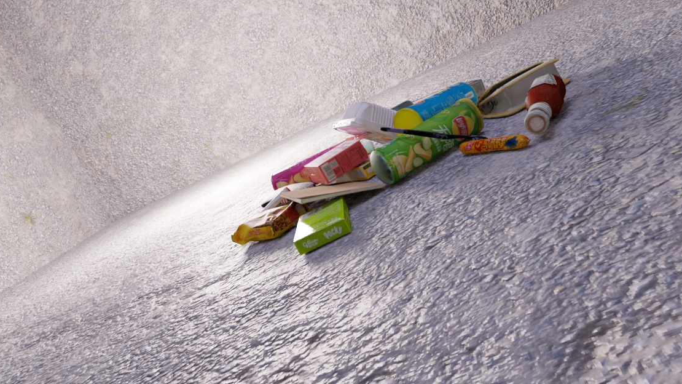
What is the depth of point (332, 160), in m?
1.144
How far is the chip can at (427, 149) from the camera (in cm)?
101.3
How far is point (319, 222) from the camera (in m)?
0.891
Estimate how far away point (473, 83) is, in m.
1.433
